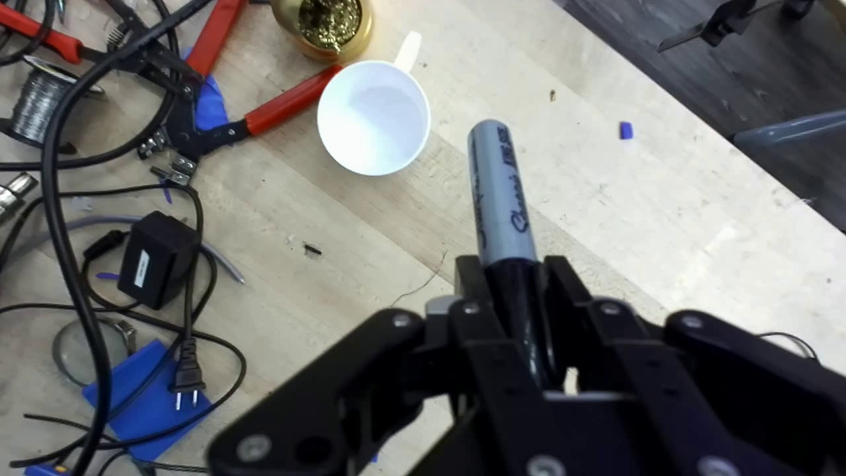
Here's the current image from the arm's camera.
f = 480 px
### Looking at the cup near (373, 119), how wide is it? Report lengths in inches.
It measures about 2.9 inches.

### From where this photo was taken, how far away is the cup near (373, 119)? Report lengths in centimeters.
Somewhere near 32.5 centimeters.

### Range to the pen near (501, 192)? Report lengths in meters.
0.184 meters from the camera.

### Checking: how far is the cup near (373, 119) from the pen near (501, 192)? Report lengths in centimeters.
It's about 16.7 centimeters.

